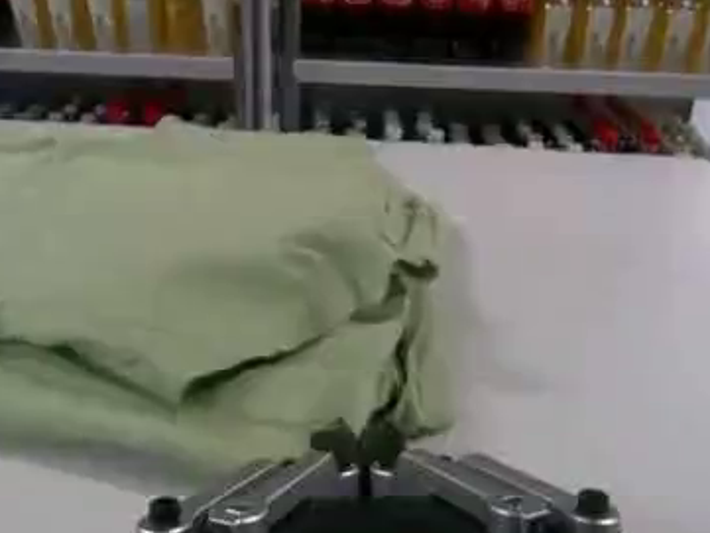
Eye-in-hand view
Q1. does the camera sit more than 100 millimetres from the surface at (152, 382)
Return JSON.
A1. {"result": true}

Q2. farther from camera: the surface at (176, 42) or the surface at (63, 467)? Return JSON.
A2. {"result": "surface at (176, 42)"}

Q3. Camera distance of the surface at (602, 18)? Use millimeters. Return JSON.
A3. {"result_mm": 1200}

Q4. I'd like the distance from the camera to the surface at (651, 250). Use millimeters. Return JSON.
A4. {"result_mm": 397}

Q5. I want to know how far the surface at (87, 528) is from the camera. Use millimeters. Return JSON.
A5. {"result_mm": 194}

